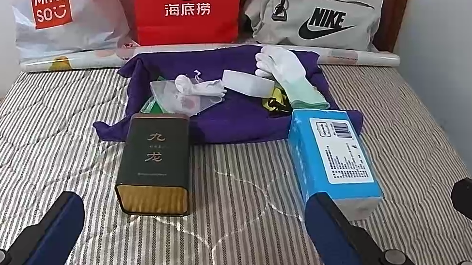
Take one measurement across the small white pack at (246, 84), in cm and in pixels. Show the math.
Real span ≈ 8.8 cm
Opposite edges: (222, 78), (272, 91)
Apparent span = √((272 − 222)² + (91 − 78)²) = 52 px
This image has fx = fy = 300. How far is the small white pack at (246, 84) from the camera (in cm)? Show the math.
Depth = focal length × real span ÷ apparent span = 300 × 8.8 ÷ 52 = 50.8 cm
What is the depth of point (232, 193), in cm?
37.0
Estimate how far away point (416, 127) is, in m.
0.471
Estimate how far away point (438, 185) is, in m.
0.360
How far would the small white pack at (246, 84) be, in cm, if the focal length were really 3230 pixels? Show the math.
Depth = focal length × real span ÷ apparent span = 3230 × 8.8 ÷ 52 = 546.6 cm
